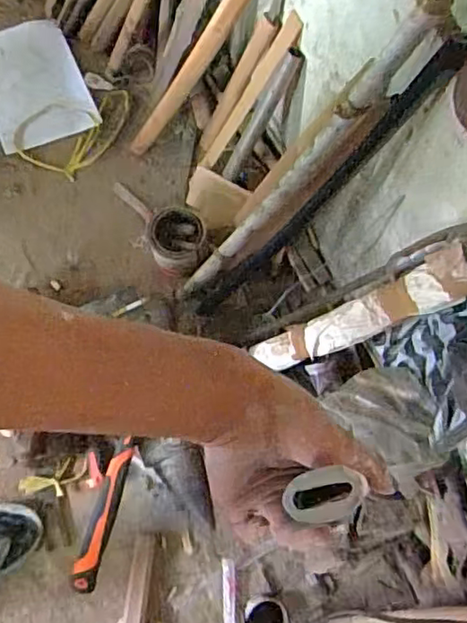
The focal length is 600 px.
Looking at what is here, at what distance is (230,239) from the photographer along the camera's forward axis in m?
1.068

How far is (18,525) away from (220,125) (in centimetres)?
86.4

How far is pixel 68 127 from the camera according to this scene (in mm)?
1313

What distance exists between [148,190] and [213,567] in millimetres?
762

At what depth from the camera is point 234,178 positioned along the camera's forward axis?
1.236 metres

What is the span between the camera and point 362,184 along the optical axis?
39.46 inches

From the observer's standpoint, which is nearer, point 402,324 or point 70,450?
point 402,324

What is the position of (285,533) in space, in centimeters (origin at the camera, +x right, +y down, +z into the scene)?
(2.9, 12.4, 34.6)

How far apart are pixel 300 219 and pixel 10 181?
68.4cm

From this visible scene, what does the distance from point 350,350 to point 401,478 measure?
36.4 centimetres

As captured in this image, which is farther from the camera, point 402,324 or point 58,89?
point 58,89

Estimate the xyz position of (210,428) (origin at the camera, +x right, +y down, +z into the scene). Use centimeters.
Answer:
(-1.2, 5.9, 30.9)

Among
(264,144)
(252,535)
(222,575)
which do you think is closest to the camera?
(252,535)

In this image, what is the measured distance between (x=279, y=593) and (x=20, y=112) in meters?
1.123

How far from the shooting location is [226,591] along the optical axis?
1.058m

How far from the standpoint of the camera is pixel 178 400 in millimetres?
299

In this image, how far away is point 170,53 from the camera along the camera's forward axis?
1.256 m

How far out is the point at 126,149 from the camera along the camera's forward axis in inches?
52.54

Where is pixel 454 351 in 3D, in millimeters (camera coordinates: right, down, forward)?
(297, 54, 810)

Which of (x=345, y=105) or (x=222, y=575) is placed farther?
(x=222, y=575)

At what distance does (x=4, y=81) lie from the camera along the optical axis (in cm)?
138.8

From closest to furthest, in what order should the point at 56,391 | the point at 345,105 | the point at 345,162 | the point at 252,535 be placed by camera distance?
the point at 56,391 < the point at 252,535 < the point at 345,105 < the point at 345,162

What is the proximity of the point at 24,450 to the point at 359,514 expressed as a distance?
589 mm
